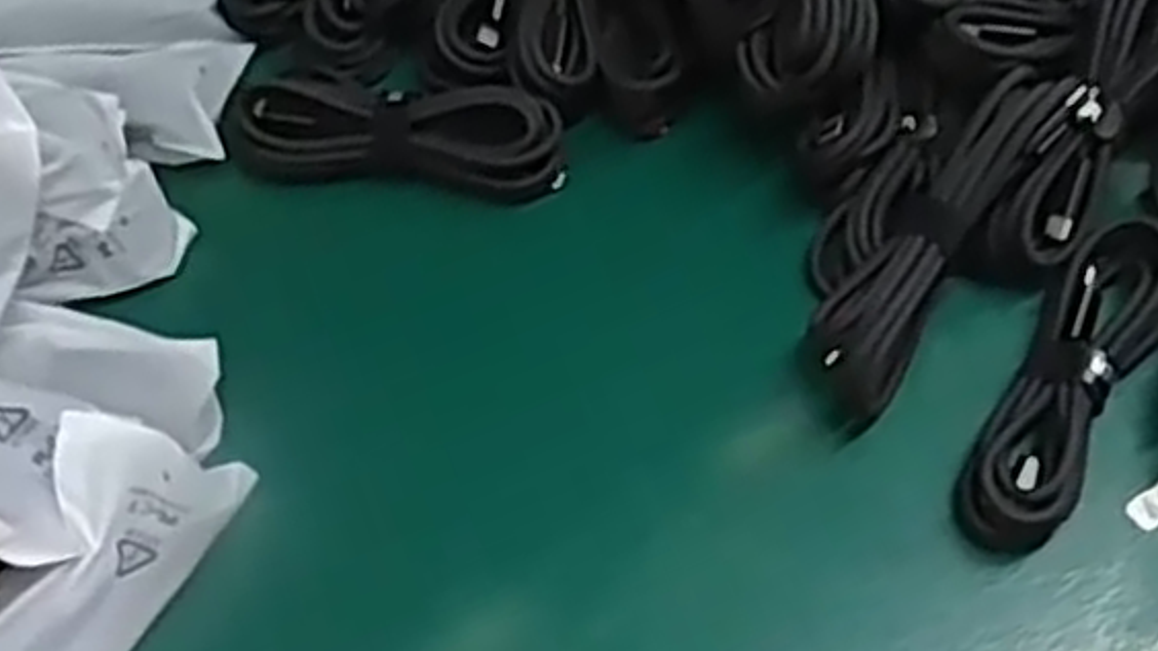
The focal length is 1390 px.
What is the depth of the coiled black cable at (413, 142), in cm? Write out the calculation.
Edges: (222, 131), (562, 146)
True span ~ 11.3 cm
Span in the image = sqrt((562 - 222)**2 + (146 - 131)**2) = 340 px
Depth = focal length * true span / span in the image = 1390 * 11.3 / 340 = 46.2 cm
